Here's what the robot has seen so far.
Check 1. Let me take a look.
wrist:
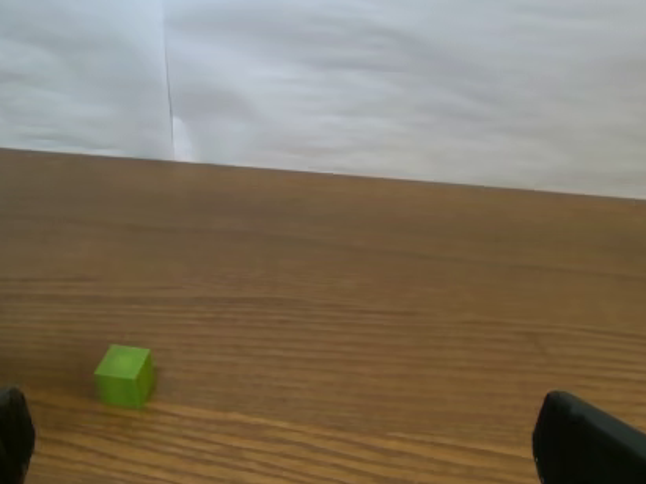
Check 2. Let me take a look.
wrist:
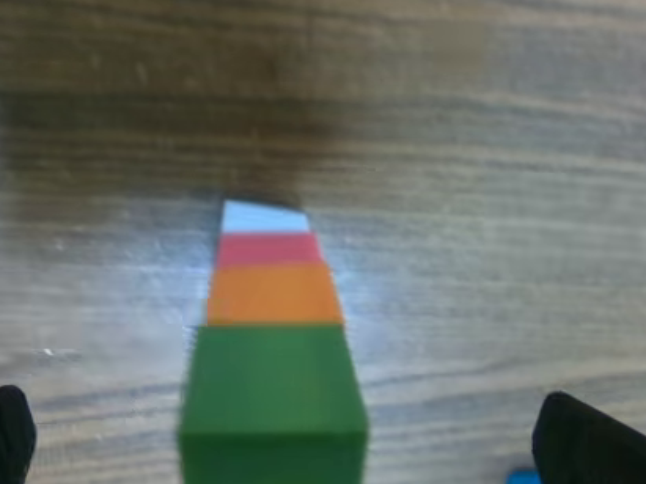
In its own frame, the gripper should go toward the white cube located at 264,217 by 0.7 cm to the left and 0.9 cm up.
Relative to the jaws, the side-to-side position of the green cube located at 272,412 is 0.1 cm to the left.
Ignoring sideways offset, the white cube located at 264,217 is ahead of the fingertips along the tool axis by 7.5 cm.
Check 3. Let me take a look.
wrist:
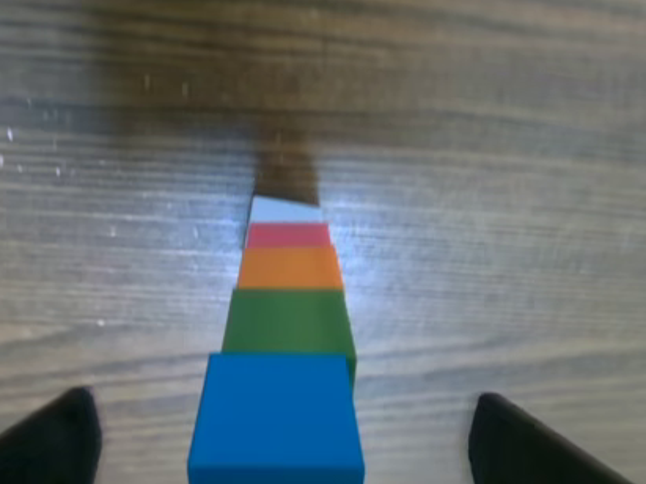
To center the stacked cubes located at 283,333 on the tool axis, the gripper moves 0.0 cm to the right and 1.2 cm up.
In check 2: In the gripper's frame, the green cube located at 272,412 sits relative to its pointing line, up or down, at 2.2 cm up.
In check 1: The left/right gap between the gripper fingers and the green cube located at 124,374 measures 9.5 cm to the left.
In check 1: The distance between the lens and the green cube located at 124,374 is 30.4 cm.
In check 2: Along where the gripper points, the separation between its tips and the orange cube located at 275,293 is 1.3 cm.
